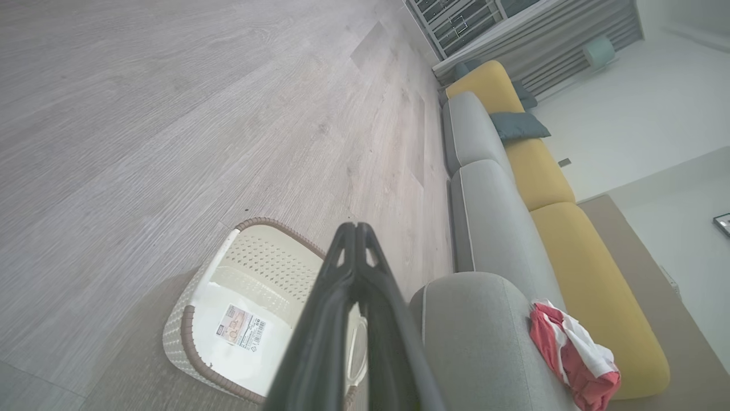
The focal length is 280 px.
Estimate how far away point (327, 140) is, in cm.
97.7
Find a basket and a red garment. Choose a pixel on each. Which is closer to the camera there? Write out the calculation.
Basket: at (236, 311), depth ≈ 49.2 cm
Red garment: at (582, 366), depth ≈ 58.1 cm
Comparison: 49.2 < 58.1
Closer: basket
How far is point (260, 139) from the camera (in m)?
0.730
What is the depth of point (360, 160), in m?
1.110
